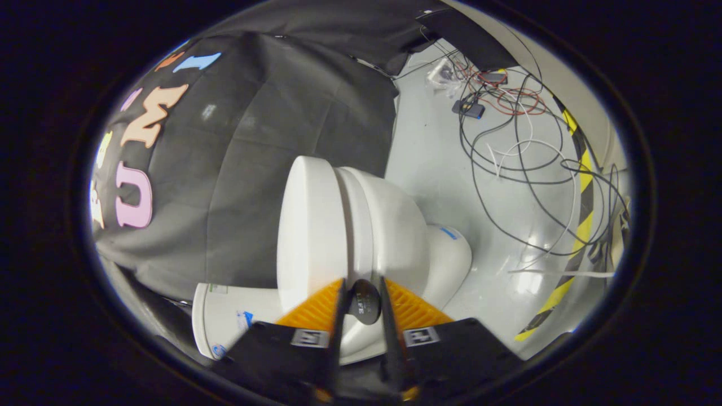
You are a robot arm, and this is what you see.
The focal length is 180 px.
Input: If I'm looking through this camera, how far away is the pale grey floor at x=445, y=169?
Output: 54.2 centimeters
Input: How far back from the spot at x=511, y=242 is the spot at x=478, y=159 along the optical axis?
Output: 10.8 centimeters
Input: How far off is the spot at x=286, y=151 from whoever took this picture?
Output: 64.5 centimeters
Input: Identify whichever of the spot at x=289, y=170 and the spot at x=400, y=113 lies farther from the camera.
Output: the spot at x=400, y=113
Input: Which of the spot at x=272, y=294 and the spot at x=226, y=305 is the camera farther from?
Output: the spot at x=272, y=294
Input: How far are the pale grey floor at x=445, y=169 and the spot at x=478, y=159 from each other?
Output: 12.3 centimeters
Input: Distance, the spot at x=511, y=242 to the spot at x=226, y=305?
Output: 75.9 centimeters
